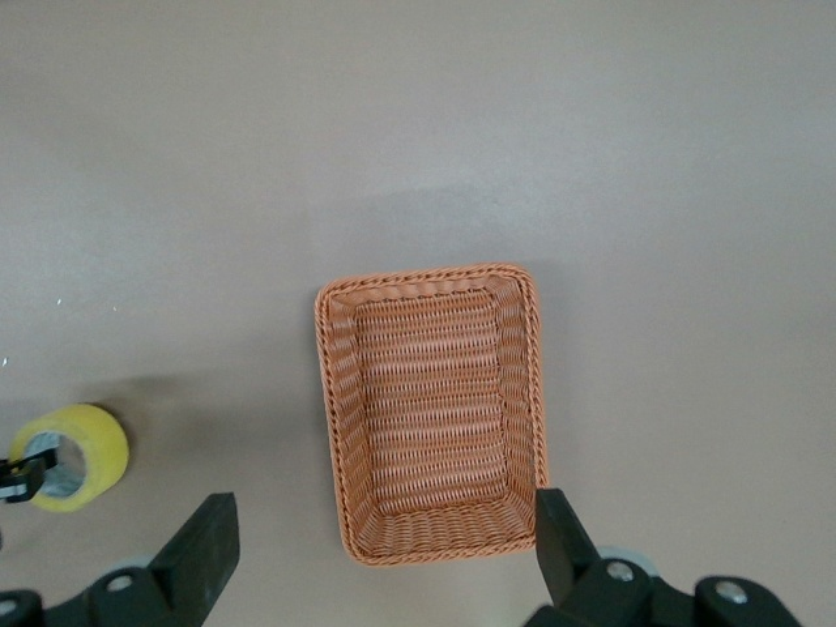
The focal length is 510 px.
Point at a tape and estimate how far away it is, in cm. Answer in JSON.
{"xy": [88, 438], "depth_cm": 54.9}
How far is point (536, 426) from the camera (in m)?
0.579
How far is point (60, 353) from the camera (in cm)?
61.6
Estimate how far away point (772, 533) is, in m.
0.661
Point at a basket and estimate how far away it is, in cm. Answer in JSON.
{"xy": [431, 352], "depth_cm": 62.1}
